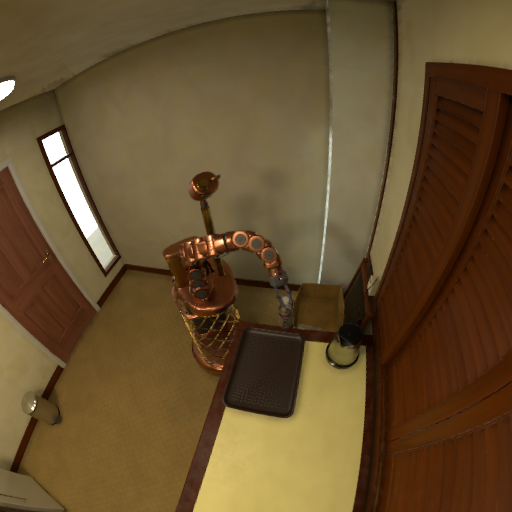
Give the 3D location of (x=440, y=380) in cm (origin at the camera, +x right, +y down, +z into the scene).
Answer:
(54.7, 36.9, 52.5)

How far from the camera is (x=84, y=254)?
93.15 inches

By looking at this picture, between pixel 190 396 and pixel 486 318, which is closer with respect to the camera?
pixel 486 318

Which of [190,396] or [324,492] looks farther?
[190,396]

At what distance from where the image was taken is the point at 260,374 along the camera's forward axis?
3.597ft

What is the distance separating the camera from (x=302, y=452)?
795 mm

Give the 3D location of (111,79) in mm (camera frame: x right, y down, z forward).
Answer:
(-1190, -1454, 1429)

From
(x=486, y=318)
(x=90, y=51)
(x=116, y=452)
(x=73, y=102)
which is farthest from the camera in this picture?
(x=73, y=102)

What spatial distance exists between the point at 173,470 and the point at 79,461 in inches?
38.01

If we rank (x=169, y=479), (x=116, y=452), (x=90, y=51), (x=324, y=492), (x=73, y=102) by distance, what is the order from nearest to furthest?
(x=324, y=492)
(x=90, y=51)
(x=169, y=479)
(x=116, y=452)
(x=73, y=102)

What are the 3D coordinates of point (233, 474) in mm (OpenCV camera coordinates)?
(-93, 904, 742)

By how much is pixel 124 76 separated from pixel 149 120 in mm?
460

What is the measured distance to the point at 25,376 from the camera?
1473 mm

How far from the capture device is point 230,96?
1.45m

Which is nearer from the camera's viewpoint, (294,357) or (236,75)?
(294,357)

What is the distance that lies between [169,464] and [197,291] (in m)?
1.46

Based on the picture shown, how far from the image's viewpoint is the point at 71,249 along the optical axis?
217.2 cm

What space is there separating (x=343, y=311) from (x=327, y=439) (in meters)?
0.95

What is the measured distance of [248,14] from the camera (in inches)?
40.20

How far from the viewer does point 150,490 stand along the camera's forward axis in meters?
1.18

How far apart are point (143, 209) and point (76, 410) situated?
2.20 metres

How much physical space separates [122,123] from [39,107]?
100.3 centimetres

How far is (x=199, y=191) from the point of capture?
115.2cm
